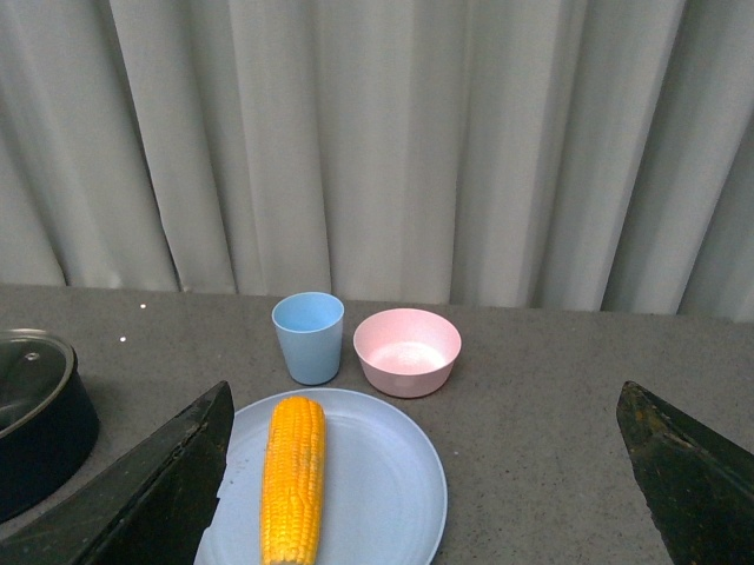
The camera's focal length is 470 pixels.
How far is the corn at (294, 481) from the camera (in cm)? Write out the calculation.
Real span ~ 4.7 cm
Endpoints: (263, 479), (323, 483)
Apparent span = sqrt((323 - 263)**2 + (483 - 479)**2) = 60 px
Distance = focal length * real span / apparent span = 470 * 4.7 / 60 = 36.8 cm
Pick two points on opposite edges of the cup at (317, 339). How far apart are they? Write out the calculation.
Real span ~ 6.5 cm
Endpoints: (278, 339), (341, 339)
Apparent span = 341 - 278 = 63 px
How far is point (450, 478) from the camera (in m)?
0.421
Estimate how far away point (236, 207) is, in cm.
63.7
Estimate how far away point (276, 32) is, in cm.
49.7
